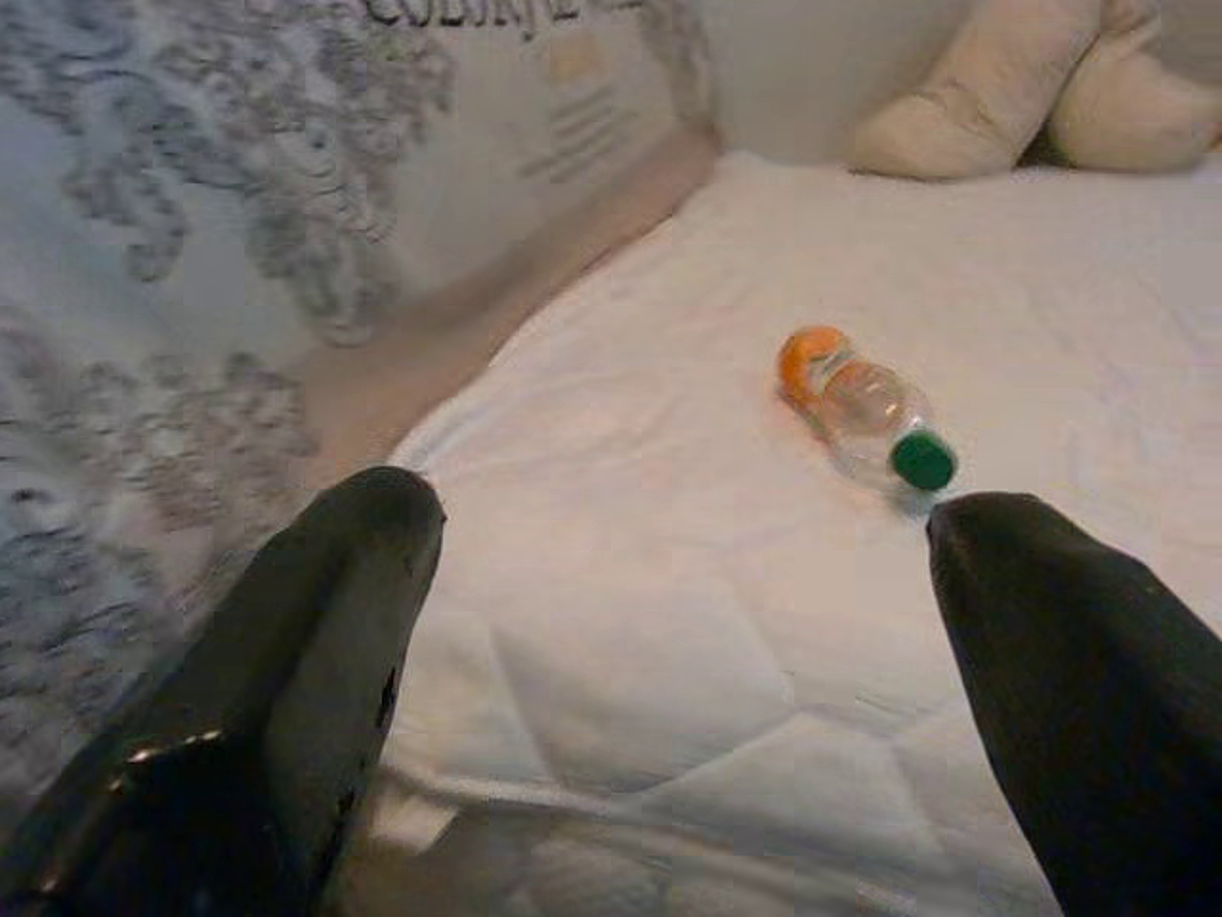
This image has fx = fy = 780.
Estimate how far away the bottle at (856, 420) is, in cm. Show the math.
Real size ≈ 6.2 cm
Edge pixels: (829, 442), (905, 382)
Size in pixels = sqrt((905 - 829)^2 + (442 - 382)^2) = 97 px
Distance = focal length * real size / size in pixels = 780 * 6.2 / 97 = 49.9 cm
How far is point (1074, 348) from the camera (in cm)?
63.7
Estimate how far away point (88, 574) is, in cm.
30.3
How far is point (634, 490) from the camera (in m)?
0.480
